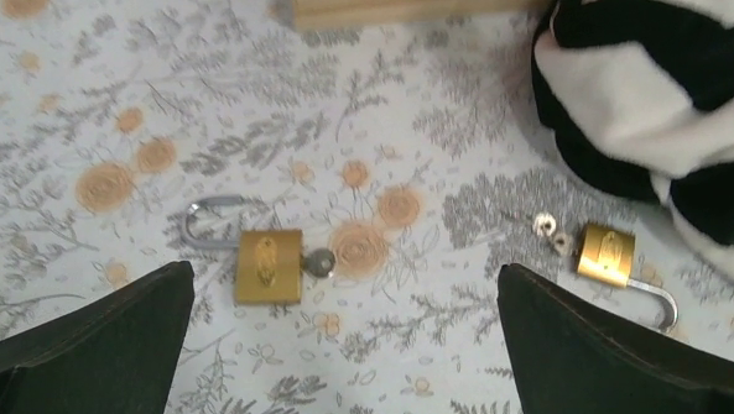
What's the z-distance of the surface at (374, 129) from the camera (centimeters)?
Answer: Roughly 38.6 centimeters from the viewpoint.
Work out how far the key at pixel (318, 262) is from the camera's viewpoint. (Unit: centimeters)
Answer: The depth is 34.0 centimeters.
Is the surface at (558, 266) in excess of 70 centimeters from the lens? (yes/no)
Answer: No.
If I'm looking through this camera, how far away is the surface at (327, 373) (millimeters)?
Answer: I'd say 316 millimeters.
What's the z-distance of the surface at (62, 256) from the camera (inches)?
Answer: The camera is 13.6 inches from the surface at (62, 256).
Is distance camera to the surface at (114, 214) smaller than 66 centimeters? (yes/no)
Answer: Yes.
